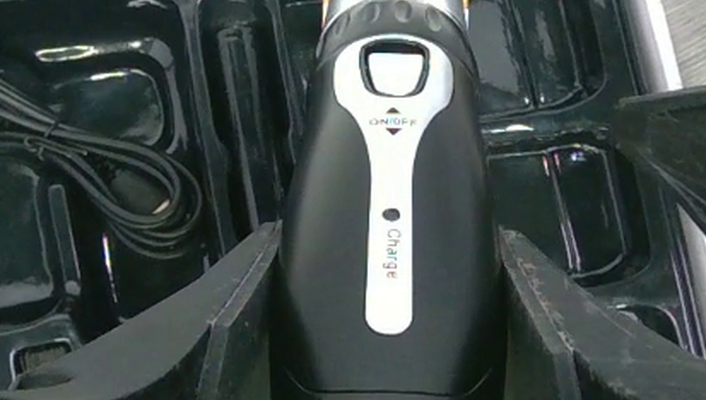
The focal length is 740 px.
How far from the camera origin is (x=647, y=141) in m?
0.19

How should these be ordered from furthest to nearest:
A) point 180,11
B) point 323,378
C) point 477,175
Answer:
1. point 180,11
2. point 477,175
3. point 323,378

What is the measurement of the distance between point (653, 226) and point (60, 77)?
20.3 cm

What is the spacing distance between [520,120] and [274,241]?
137mm

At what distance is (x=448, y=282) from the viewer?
0.358ft

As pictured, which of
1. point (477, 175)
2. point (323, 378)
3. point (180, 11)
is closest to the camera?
point (323, 378)

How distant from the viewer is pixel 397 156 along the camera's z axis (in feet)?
0.40

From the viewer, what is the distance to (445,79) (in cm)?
13.4

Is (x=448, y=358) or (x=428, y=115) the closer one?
(x=448, y=358)

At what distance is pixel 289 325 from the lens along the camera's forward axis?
0.11 m

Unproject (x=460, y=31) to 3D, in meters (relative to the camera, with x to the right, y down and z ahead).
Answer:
(0.023, -0.035, 0.151)

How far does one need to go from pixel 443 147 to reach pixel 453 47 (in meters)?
0.03

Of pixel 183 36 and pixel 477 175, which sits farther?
pixel 183 36

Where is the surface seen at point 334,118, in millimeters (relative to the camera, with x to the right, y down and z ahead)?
(-3, -14, 129)

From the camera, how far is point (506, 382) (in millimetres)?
122

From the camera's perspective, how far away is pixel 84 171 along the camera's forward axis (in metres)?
0.24

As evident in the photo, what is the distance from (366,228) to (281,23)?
0.14 metres

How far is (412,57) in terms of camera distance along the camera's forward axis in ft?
0.46

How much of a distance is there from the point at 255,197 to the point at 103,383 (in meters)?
0.16

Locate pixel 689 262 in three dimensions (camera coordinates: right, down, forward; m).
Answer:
(0.113, 0.021, 0.242)

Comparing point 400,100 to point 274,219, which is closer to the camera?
point 400,100

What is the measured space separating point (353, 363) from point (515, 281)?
0.093ft

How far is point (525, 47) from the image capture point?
0.827 ft
